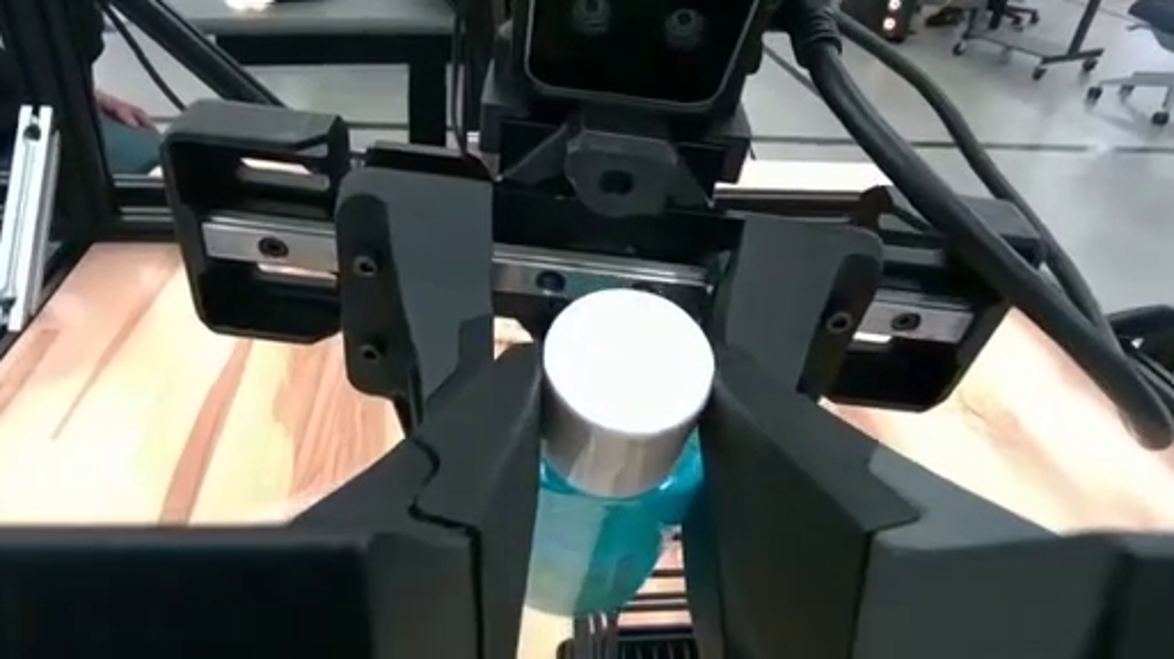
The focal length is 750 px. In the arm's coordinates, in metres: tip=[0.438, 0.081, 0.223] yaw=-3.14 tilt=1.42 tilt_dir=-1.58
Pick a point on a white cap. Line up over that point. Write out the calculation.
White cap: at (628, 348)
Going straight down, the gripper lands at: (620, 375)
Error right in the image ≈ -0.001 m
Error up in the image ≈ -0.008 m, after correcting for the viewing angle (in raw pixels, the point is above the landing spot)
Image right, in the arm's axes = (cos(yaw), sin(yaw)) = (cos(-3.14), sin(-3.14)) = (-1.000, -0.002)
Image up, in the arm's axes = (-sin(yaw), cos(yaw)) = (0.002, -1.000)
Move = error right * image right + error up * image up = -0.001 * (-1.000, -0.002) + (-0.008) * (0.002, -1.000) = (0.001, 0.008) m
Goal = tip + move = (0.438, 0.081) + (0.001, 0.008) = (0.439, 0.089) m
Length of the move = sqrt(0.001^2 + 0.008^2) = 0.008 m
Lined up before moving (within 0.02 m)? 0.008 < 0.02, so yes
